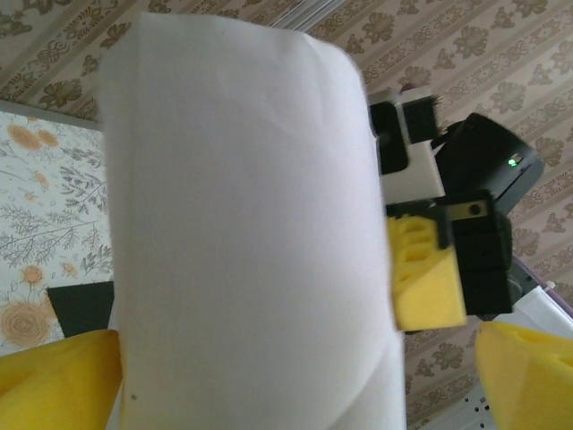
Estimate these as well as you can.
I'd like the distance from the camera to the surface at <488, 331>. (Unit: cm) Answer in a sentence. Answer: The estimated depth of the surface at <488, 331> from the camera is 8.8 cm.
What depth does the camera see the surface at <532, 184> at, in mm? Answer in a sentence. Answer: The surface at <532, 184> lies at roughly 260 mm from the camera.
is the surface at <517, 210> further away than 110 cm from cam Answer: no
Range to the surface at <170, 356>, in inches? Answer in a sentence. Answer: The distance from the camera to the surface at <170, 356> is 3.2 in.
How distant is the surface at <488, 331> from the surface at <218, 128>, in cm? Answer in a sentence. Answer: The surface at <218, 128> and the surface at <488, 331> sit about 8.5 cm from each other.
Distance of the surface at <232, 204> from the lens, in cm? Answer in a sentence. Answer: Relative to the camera, the surface at <232, 204> sits at a depth of 8.4 cm.
